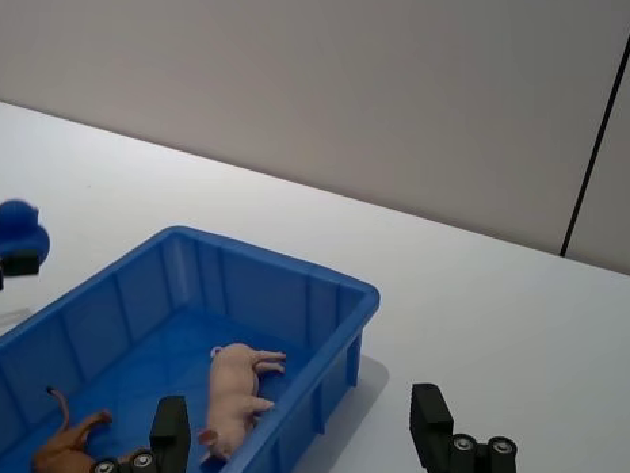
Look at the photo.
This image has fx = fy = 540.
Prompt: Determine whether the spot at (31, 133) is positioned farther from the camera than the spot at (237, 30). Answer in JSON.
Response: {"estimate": true}

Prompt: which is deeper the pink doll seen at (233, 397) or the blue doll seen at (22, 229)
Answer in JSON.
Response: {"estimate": "blue doll"}

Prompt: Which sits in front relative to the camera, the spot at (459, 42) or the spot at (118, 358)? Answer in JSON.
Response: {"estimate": "spot at (118, 358)"}

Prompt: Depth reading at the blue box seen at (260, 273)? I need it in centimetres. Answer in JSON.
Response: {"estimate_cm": 38.1}

